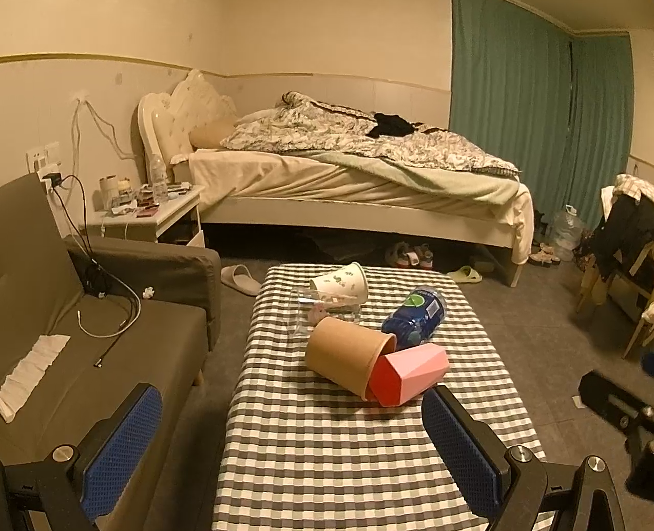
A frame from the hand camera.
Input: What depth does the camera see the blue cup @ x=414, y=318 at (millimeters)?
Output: Depth: 416 millimeters.
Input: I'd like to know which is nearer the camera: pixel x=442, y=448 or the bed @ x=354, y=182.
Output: The closer one is pixel x=442, y=448.
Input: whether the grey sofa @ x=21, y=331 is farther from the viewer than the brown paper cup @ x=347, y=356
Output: yes
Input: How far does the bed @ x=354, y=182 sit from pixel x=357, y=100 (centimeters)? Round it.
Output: Around 162 centimeters.
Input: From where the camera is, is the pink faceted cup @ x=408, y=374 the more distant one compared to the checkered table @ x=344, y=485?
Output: yes
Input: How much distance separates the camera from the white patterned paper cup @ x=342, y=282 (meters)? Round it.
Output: Roughly 0.50 meters.
